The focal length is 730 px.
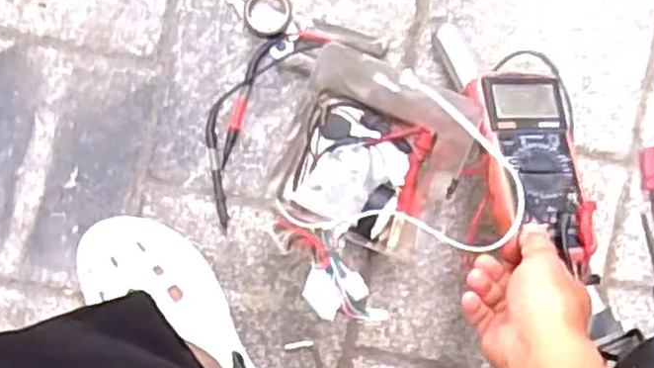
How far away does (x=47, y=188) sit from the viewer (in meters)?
0.760

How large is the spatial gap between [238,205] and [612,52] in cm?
42.3

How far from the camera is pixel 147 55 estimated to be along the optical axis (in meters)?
0.775

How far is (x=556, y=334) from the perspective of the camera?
0.524 m

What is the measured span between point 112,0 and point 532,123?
444 mm

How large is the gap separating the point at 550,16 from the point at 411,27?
0.146 metres

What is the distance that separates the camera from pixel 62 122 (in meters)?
0.766

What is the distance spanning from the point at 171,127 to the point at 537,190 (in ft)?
1.222

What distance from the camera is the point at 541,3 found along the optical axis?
80.4 centimetres

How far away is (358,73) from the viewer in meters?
0.765

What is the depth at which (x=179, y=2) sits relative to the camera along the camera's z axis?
779 mm

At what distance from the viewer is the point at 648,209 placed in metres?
0.797

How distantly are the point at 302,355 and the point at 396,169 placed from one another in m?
0.220

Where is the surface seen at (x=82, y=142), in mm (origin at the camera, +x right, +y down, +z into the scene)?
(-259, -43, 766)

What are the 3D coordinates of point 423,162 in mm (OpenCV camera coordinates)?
(97, -20, 765)

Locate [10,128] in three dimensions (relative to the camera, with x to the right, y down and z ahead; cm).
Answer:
(-33.5, -5.8, 76.2)

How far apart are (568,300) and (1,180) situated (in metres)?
0.571

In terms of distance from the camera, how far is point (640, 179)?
799mm
